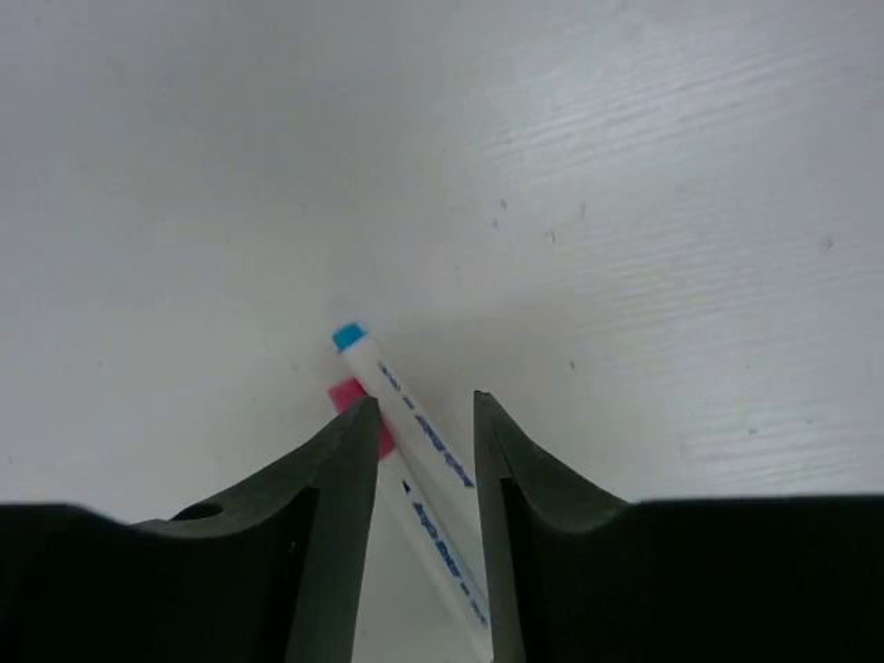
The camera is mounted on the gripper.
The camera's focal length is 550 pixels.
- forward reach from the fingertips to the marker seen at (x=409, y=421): 23 mm.
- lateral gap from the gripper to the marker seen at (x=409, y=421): Left by 7 mm.
